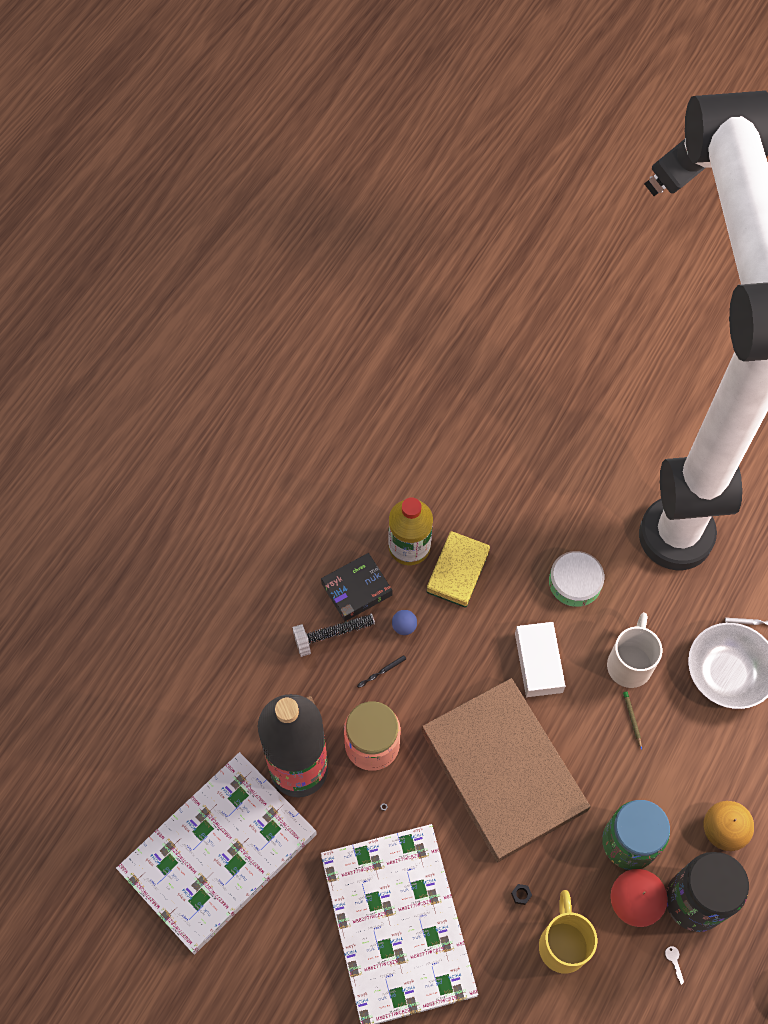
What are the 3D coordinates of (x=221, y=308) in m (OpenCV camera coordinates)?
(-0.286, -0.358, 2.406)

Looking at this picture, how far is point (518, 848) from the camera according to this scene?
6.521ft

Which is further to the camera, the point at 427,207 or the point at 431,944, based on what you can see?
the point at 427,207

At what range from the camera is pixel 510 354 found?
7.772 feet

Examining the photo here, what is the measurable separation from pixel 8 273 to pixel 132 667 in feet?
2.578

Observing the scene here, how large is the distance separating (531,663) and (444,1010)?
520 millimetres

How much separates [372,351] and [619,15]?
914mm

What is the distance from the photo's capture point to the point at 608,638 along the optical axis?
84.66 inches

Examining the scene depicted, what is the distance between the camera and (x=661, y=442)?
2.297 meters

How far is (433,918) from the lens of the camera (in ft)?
6.389

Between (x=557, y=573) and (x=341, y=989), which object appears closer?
(x=341, y=989)

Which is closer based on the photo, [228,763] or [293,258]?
[228,763]

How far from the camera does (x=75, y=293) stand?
2.418 metres

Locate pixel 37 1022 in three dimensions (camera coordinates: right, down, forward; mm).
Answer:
(-484, 713, 1908)

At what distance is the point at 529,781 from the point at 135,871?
0.588m

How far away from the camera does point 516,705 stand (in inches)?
81.45

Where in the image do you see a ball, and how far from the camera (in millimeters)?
(404, 622), 2119 millimeters

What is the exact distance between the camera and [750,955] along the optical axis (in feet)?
6.398
